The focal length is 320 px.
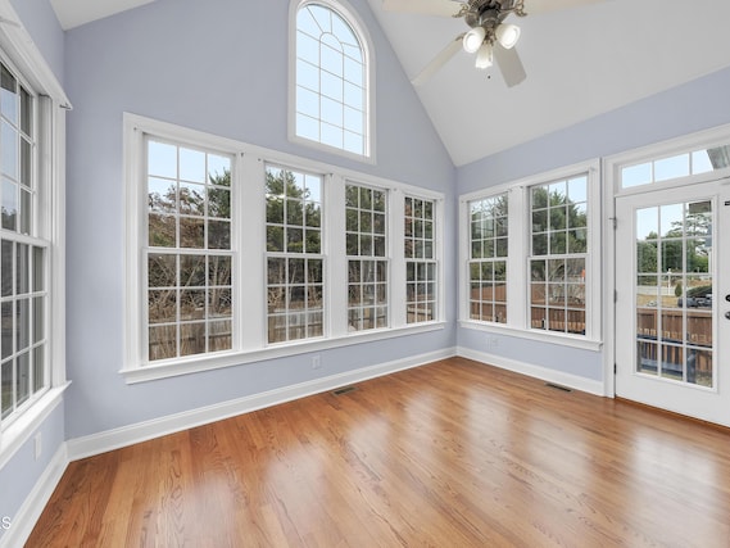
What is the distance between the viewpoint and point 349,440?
2475 millimetres

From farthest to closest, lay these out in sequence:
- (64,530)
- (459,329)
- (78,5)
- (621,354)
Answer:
(459,329), (621,354), (78,5), (64,530)

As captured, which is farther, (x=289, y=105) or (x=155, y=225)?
(x=289, y=105)

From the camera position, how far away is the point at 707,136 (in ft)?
8.33

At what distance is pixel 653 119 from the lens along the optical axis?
2857 millimetres

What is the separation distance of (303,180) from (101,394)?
8.16ft

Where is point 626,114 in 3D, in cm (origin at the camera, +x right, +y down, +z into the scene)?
(261, -158, 304)

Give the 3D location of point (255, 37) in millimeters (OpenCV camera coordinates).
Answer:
(-1028, -2251, 3088)

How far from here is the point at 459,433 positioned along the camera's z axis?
100 inches

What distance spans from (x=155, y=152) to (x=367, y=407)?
2891 millimetres

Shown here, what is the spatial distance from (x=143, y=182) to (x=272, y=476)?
2391 mm

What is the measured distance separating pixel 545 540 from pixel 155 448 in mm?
2592

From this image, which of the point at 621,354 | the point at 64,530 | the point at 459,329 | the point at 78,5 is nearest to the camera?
the point at 64,530

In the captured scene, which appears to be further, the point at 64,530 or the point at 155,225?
the point at 155,225

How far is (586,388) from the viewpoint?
3.34m

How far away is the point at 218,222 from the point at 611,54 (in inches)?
155

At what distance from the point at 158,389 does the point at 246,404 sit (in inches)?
29.3

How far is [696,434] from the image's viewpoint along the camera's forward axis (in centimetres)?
242

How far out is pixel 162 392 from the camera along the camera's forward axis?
262 cm

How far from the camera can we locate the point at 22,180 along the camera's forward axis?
6.38 feet

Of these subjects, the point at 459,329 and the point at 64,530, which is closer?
the point at 64,530

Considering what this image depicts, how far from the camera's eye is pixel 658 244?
9.46ft

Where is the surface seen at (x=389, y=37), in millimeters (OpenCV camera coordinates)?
(333, -3087, 4149)
